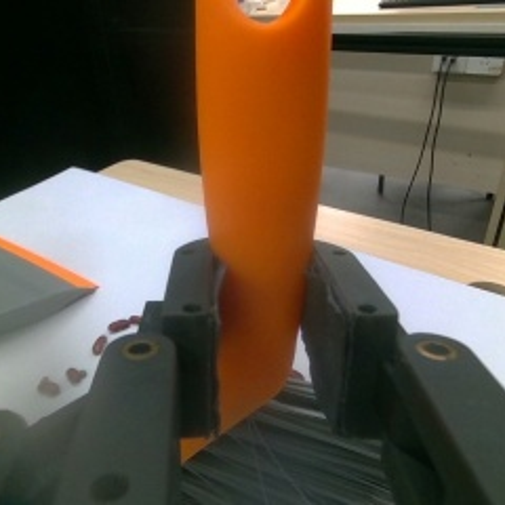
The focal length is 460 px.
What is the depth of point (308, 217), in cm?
9.2
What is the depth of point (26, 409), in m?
0.30
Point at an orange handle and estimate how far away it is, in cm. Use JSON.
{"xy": [264, 59], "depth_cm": 7.5}
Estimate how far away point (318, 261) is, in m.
0.10
